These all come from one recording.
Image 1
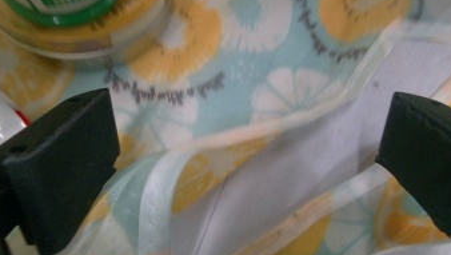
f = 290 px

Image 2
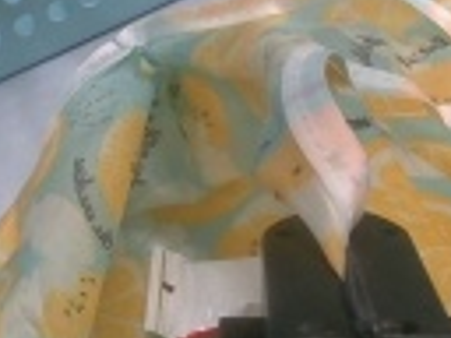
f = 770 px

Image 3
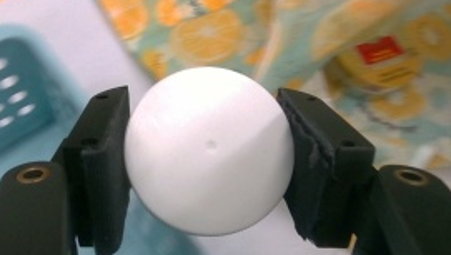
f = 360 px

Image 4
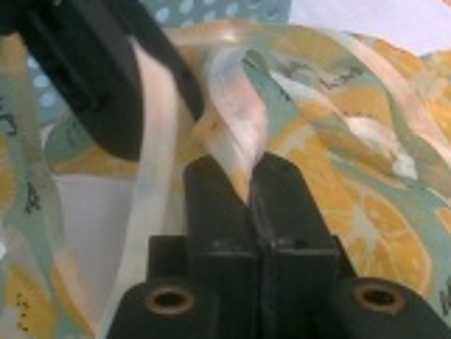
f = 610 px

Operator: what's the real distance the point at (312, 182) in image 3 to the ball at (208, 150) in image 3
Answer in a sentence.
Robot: They're about 1.0 inches apart.
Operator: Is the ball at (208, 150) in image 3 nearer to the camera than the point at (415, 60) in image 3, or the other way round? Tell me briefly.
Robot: The ball at (208, 150) in image 3.
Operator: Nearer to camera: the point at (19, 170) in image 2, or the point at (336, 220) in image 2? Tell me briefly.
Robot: the point at (336, 220) in image 2
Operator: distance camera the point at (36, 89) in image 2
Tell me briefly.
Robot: Somewhere near 12.8 inches.
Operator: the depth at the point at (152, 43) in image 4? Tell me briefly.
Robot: 5.4 inches, roughly.
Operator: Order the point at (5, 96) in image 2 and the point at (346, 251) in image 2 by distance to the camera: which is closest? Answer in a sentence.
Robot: The point at (346, 251) in image 2 is the nearer one.
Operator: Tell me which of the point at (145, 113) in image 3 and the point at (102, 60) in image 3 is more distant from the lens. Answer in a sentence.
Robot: The point at (102, 60) in image 3 sits farther back.
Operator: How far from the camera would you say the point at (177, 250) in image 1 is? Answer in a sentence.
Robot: The point at (177, 250) in image 1 sits about 3.9 inches away.
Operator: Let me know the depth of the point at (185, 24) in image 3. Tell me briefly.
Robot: 10.6 inches.
